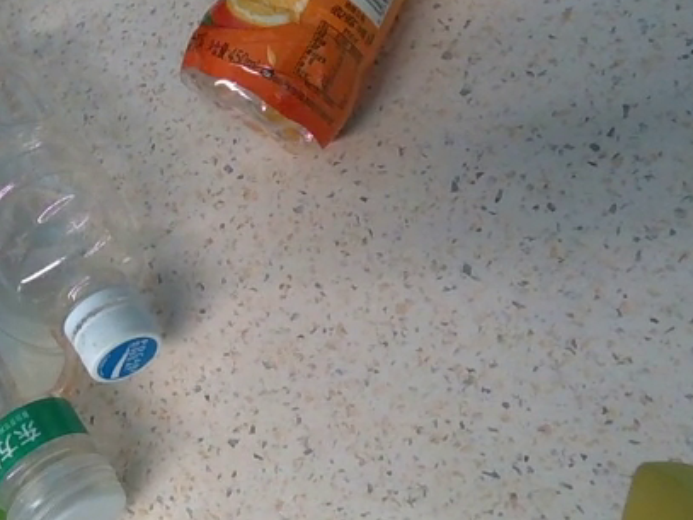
(1) Work out how far pixel 605,270 is from the camera's viewpoint. Answer in m.
Solution: 0.223 metres.
(2) Camera distance of pixel 295,17? Answer in m.
Solution: 0.219 metres.
(3) If I'm looking through this camera, how far away is pixel 589,474? Answer in m.
Solution: 0.211 metres.
(4) Say the depth of pixel 256,125. Answer in m.
Solution: 0.248 metres.
(5) Pixel 688,345 from pixel 256,125, distance? Answer in m.
Solution: 0.160 metres.
